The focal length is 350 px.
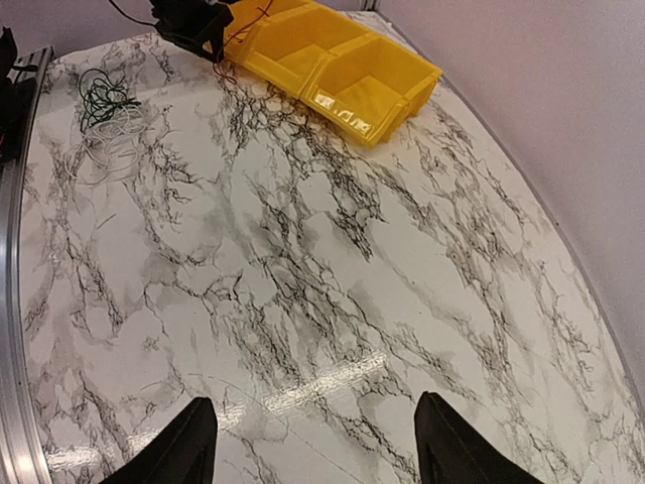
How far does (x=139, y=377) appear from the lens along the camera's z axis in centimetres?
27.3

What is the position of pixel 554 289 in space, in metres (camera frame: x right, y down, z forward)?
(0.328, 0.069, 0.393)

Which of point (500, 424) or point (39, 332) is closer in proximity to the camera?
point (39, 332)

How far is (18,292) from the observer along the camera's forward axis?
0.920ft

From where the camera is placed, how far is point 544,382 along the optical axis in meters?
0.33

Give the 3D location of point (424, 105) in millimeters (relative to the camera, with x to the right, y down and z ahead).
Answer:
(181, -219, 522)

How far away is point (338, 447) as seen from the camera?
27.4 centimetres

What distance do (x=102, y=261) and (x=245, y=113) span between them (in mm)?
266

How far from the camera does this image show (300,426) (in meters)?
0.28

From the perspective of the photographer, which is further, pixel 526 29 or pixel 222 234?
pixel 526 29

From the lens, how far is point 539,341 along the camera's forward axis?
13.91 inches

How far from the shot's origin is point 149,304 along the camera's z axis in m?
0.31

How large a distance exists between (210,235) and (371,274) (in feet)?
0.57

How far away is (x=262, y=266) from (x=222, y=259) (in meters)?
0.04

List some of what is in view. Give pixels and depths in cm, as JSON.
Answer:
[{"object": "yellow bin", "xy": [338, 71], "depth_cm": 44.3}]

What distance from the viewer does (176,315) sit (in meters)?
0.31

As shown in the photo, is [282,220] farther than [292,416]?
Yes

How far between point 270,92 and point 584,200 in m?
0.50
